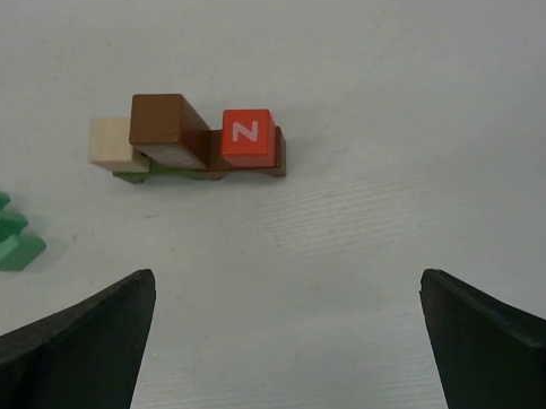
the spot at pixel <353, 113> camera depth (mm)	321
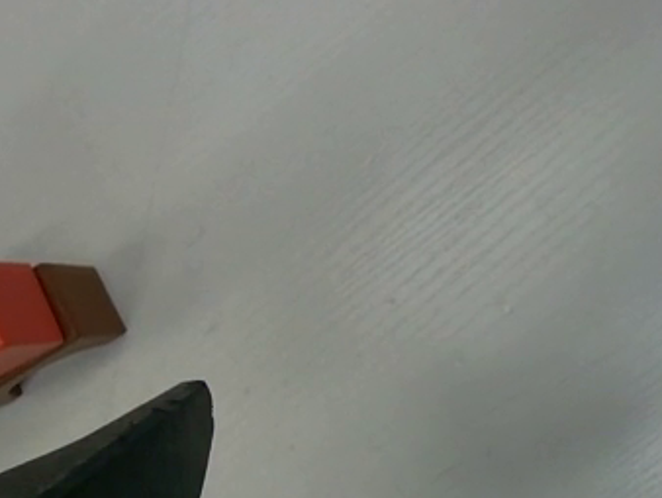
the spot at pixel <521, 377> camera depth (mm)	248
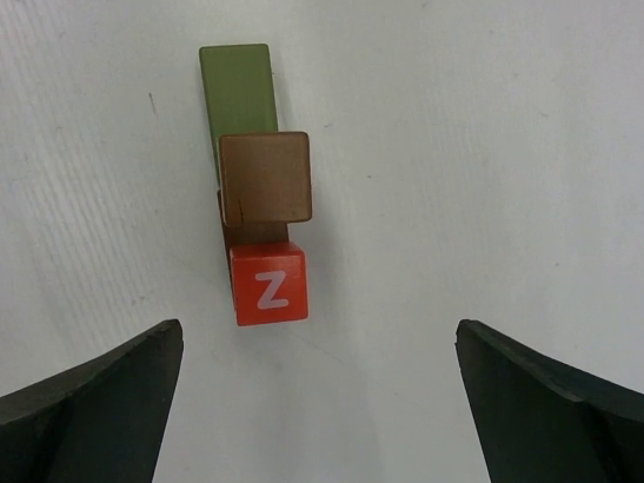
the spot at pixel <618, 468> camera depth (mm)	66
